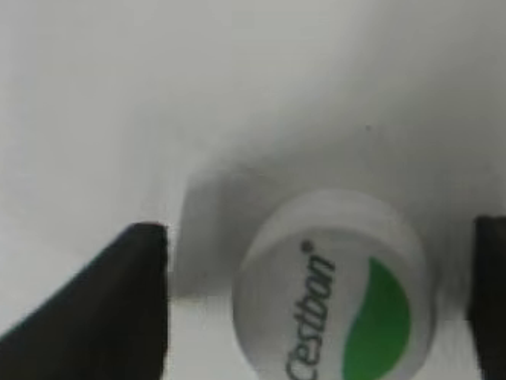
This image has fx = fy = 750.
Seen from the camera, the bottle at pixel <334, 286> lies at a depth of 111 mm.
